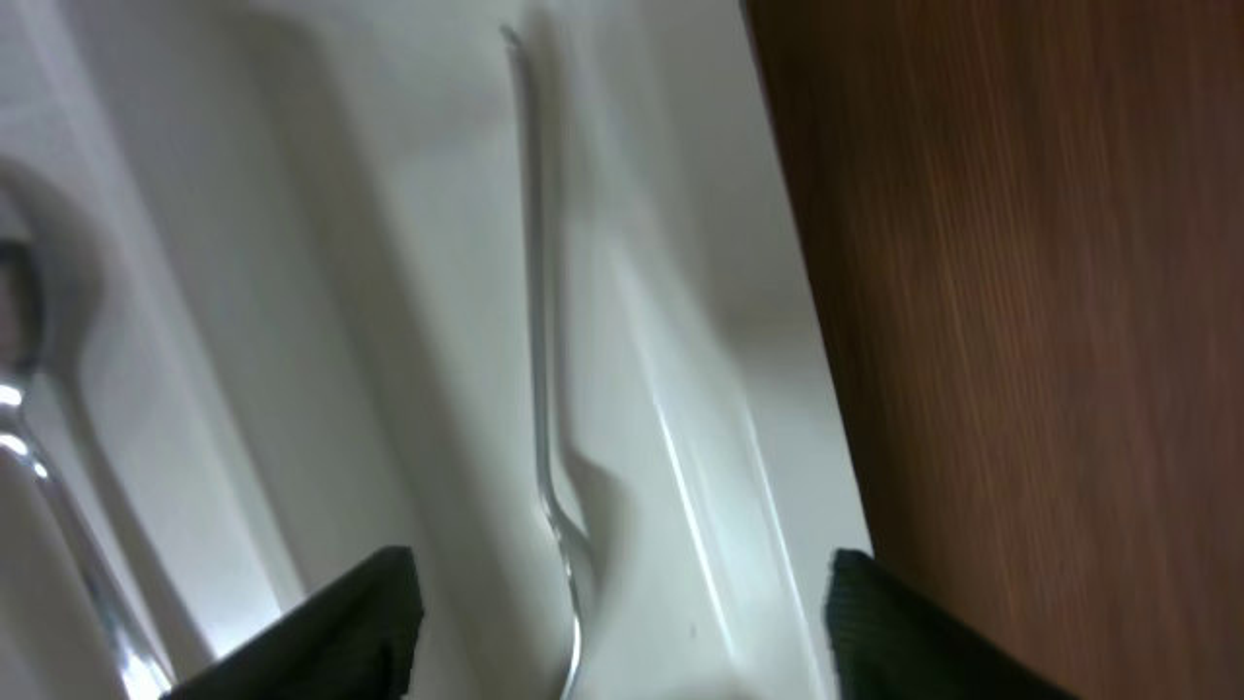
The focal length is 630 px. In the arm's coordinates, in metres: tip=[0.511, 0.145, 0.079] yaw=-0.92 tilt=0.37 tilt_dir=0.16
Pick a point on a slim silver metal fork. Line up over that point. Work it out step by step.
Slim silver metal fork: at (539, 292)
Going straight down, the gripper lands at: (564, 444)
Error right in the image ≈ -0.006 m
Error up in the image ≈ 0.041 m
Image right, in the arm's axes = (cos(yaw), sin(yaw)) = (cos(-0.92), sin(-0.92)) = (0.606, -0.796)
Image up, in the arm's axes = (-sin(yaw), cos(yaw)) = (0.796, 0.606)
Move = error right × image right + error up × image up = -0.006 × (0.606, -0.796) + 0.041 × (0.796, 0.606) = (0.029, 0.030) m
Target = tip + move = (0.511, 0.145) + (0.029, 0.030) = (0.540, 0.175) m
Distance to move = √(0.029² + 0.030²) = 0.042 m
Lined up before the move (within 0.02 m)? 0.042 ≥ 0.02, so no
